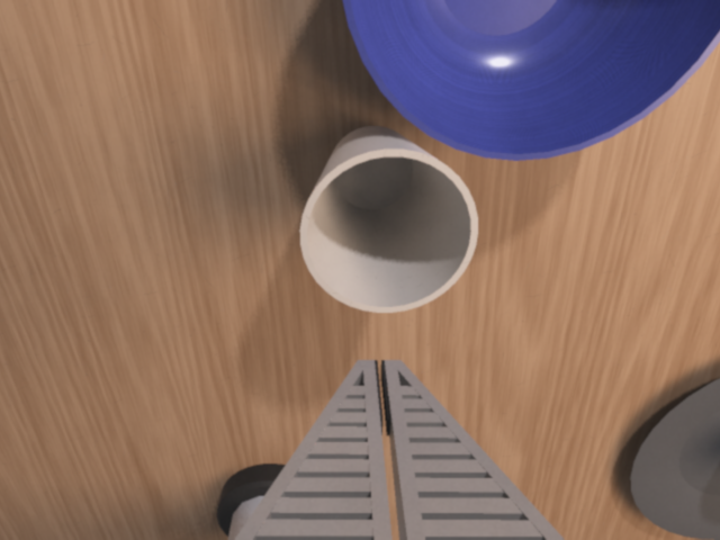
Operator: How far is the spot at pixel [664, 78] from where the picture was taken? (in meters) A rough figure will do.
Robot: 0.23m
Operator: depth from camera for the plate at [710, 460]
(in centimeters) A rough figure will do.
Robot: 42cm
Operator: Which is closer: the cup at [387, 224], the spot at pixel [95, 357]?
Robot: The cup at [387, 224]
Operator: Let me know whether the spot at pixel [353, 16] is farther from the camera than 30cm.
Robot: No
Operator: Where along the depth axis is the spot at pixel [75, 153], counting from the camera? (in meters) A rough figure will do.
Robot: 0.28m
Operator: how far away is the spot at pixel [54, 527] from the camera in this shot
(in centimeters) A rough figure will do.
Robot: 43cm
